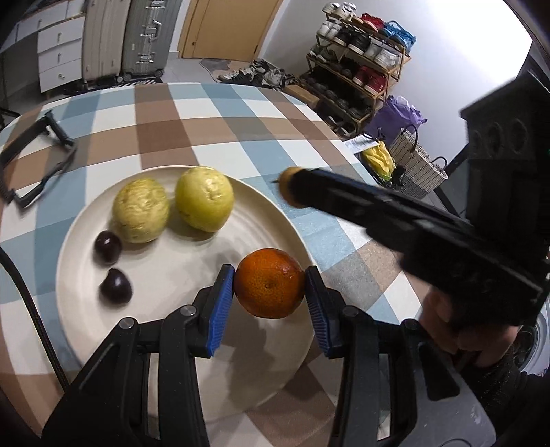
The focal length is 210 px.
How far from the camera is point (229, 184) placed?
18.8 cm

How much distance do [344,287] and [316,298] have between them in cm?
16.5

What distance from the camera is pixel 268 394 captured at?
0.11 meters

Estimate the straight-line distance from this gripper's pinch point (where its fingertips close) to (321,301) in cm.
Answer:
5.1

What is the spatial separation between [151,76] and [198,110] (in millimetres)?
1636

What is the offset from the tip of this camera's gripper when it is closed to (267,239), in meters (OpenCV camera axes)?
(-0.002, -0.011, 0.088)

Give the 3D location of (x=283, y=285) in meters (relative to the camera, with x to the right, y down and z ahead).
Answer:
(0.008, 0.039, 0.114)

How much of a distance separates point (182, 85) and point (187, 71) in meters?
1.79

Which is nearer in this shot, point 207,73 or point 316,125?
point 316,125

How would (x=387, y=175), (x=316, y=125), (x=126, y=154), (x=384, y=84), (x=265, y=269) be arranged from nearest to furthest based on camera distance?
1. (x=265, y=269)
2. (x=126, y=154)
3. (x=316, y=125)
4. (x=387, y=175)
5. (x=384, y=84)

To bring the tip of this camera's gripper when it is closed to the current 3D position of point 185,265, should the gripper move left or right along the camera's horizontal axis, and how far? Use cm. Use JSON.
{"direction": "left", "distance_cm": 7.6}

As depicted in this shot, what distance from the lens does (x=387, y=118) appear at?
3.969 feet

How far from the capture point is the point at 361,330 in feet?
0.20

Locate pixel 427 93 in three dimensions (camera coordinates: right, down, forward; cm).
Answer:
(133.9, -103.9, 117.7)

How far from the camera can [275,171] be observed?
30.3cm

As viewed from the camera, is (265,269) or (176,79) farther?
(176,79)

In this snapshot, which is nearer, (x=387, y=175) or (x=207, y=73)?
(x=387, y=175)

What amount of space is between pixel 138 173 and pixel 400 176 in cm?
108.5

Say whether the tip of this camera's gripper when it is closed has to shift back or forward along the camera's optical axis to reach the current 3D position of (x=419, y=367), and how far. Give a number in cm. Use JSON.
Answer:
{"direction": "back", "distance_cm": 8.9}

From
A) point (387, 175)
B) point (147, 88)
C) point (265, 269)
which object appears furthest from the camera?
point (387, 175)

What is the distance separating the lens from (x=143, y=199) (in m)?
0.14

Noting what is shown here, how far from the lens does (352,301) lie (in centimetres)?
22.5

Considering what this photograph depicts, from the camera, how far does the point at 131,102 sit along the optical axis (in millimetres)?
279

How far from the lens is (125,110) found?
264 millimetres

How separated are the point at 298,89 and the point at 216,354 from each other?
77.55 inches

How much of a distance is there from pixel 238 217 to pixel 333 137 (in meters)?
0.35

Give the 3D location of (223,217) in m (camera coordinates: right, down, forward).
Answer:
(-0.040, 0.001, 0.184)
